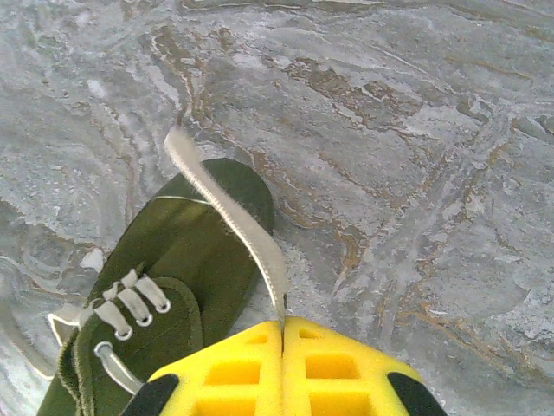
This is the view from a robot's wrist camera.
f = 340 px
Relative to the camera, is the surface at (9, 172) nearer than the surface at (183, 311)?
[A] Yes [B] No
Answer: [B] No
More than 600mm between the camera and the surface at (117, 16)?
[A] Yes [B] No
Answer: [B] No
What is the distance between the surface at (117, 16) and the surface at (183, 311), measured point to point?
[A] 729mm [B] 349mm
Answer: [B] 349mm
